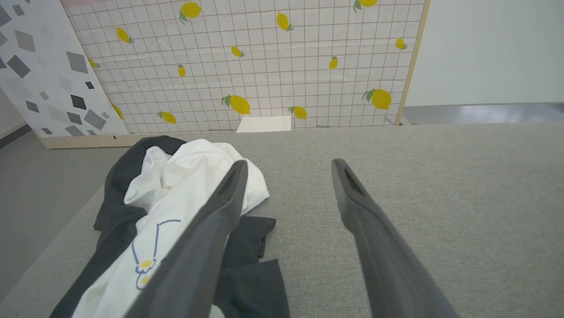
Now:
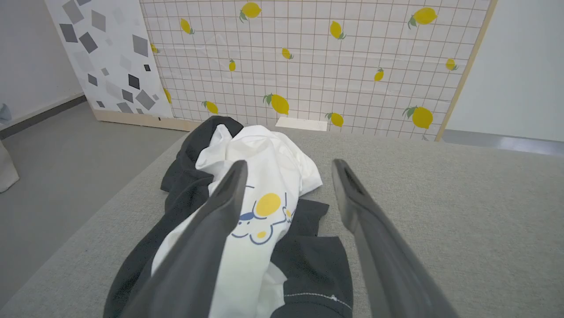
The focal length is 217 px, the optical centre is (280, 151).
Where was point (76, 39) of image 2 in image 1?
[4, 65]
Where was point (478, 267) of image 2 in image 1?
[433, 264]
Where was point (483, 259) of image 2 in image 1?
[438, 254]
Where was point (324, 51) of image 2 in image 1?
[274, 45]
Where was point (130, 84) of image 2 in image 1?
[75, 105]
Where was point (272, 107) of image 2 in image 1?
[233, 109]
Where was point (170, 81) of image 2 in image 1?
[118, 96]
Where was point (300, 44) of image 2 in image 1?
[249, 40]
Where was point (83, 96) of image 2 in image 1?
[26, 125]
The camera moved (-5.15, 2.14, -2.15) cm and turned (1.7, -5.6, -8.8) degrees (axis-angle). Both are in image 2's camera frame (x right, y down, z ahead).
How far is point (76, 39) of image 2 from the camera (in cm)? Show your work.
Same point in image 1: (4, 65)
Lens distortion: too large to triangulate
Depth: about 101.0 cm
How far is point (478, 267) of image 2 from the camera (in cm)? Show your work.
Same point in image 1: (433, 264)
Lens distortion: too large to triangulate
Depth: about 20.9 cm
